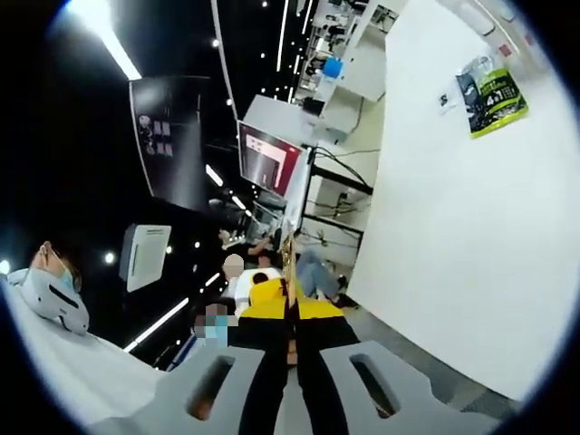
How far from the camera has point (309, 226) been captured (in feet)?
5.930

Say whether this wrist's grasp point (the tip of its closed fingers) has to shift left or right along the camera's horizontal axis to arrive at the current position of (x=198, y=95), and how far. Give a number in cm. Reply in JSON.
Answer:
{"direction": "left", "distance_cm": 28.3}

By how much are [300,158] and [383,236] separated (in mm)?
334

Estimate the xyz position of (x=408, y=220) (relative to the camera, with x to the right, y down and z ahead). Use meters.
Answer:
(0.208, 0.012, 0.299)

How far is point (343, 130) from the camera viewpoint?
11.292ft

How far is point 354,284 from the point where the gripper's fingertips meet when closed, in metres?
0.326

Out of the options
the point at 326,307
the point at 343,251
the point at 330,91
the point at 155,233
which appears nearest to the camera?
the point at 326,307

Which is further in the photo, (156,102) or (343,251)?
(343,251)

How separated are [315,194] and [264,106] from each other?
346.1 centimetres

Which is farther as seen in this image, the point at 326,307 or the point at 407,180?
the point at 407,180

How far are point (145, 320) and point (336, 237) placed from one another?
12.784 ft

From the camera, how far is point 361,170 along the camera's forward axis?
6.596 ft

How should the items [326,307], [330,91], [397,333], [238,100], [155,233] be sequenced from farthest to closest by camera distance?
[238,100] > [330,91] > [155,233] > [397,333] > [326,307]

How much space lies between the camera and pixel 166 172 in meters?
0.661

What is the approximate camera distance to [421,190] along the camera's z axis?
0.280 meters

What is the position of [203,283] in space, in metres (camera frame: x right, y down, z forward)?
(-2.624, 2.054, 4.992)

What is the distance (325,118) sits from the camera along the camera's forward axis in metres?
3.296

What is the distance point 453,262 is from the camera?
0.561 feet

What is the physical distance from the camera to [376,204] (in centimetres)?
43.3

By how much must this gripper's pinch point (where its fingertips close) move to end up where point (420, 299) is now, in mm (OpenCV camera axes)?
(168, 65, 78)

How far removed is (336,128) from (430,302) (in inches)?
148.50

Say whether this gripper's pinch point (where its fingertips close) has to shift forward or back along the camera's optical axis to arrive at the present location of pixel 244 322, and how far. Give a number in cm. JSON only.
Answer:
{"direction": "back", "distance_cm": 5.0}

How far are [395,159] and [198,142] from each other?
59.1cm

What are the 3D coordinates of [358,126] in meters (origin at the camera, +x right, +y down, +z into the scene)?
(1.238, -1.633, 3.160)

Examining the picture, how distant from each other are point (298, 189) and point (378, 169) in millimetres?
232

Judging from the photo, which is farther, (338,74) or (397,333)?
(338,74)

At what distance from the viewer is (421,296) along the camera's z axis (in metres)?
0.204
